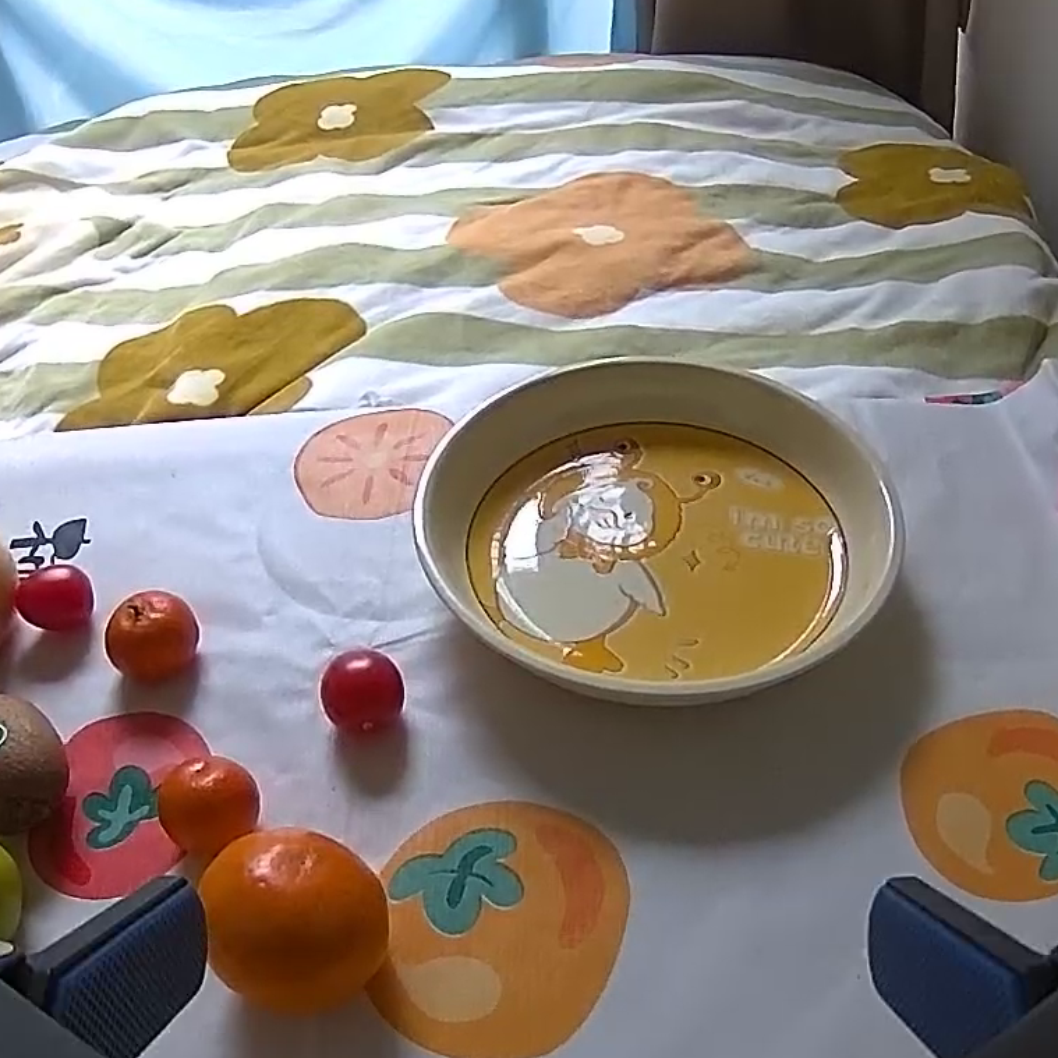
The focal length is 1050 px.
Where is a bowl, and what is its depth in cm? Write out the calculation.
Position in the image: (441, 545)
Edges: (414, 532), (903, 532)
Size in pixels = 903 - 414 = 489 px
Real size ≈ 19.9 cm
Distance = focal length · real size / size in pixels = 1050 · 19.9 / 489 = 42.7 cm
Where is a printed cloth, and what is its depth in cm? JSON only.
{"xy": [740, 901], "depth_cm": 34.5}
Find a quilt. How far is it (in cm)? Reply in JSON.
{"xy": [378, 232], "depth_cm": 100.2}
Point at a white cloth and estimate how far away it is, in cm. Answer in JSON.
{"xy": [726, 970], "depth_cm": 32.8}
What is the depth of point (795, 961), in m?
0.329
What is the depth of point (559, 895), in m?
0.350
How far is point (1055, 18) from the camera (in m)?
1.037
